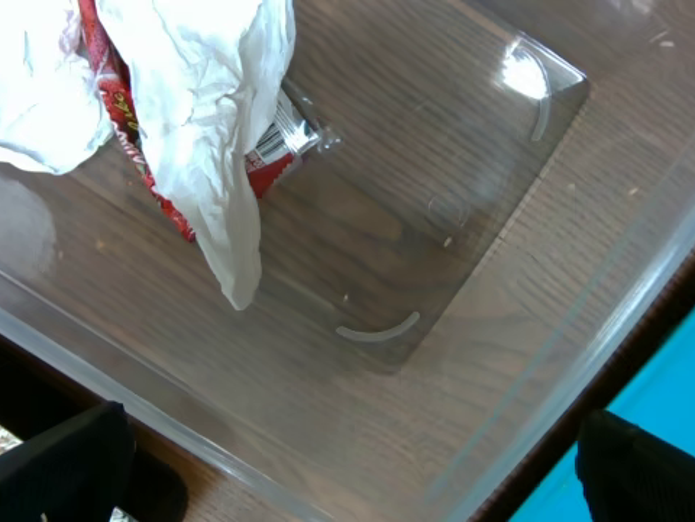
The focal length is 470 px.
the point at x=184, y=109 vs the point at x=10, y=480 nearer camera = the point at x=10, y=480
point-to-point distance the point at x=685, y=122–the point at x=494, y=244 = 9.6 centimetres
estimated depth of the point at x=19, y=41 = 19.5 centimetres
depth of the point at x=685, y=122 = 19.7 centimetres
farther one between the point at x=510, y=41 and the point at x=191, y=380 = the point at x=191, y=380
